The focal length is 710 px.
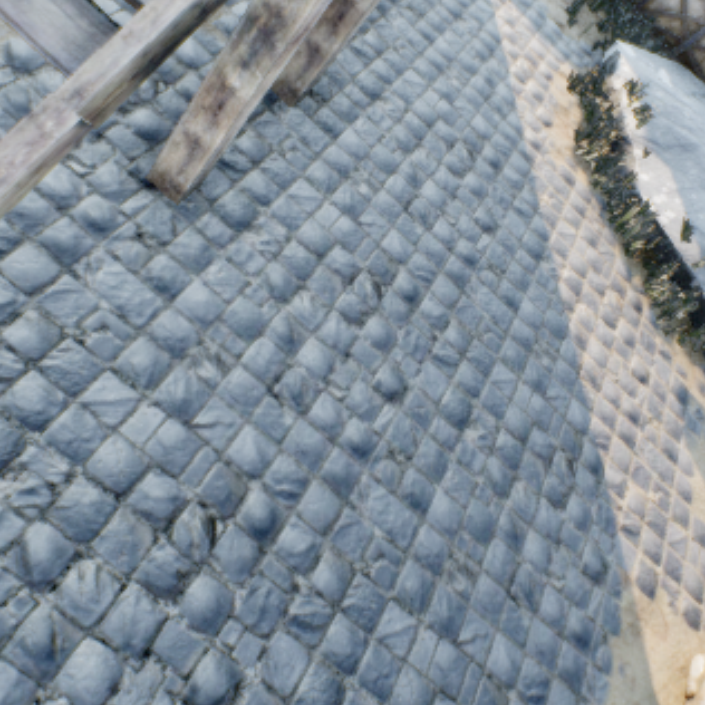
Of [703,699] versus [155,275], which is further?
[703,699]

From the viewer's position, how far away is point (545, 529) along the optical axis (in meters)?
5.02

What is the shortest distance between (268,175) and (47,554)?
106 inches

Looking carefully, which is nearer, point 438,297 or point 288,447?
point 288,447

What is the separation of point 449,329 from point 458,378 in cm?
38

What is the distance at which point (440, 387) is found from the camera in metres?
5.00

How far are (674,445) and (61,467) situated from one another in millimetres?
4965

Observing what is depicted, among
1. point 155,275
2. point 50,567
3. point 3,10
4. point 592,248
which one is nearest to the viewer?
point 3,10

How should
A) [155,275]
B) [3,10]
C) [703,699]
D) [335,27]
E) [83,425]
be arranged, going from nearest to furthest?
[3,10]
[83,425]
[155,275]
[335,27]
[703,699]

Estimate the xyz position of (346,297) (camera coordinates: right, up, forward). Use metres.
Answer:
(-0.02, 0.40, 4.86)

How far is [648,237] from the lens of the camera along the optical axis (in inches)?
285

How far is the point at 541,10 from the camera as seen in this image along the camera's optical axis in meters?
8.11

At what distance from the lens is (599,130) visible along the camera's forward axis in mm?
7706

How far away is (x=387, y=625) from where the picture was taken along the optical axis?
4146mm

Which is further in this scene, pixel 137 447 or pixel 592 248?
pixel 592 248

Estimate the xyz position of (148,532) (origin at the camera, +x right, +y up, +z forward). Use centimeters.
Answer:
(-96, -84, 368)

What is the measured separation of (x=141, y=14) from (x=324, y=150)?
3.41 m

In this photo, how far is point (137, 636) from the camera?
3495mm

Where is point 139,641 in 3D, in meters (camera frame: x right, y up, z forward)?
(-0.93, -1.27, 3.49)

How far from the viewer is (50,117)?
191 cm

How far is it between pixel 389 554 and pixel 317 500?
0.54 meters

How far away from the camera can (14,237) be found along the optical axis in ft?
12.6

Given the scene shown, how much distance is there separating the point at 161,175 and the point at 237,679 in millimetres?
2747
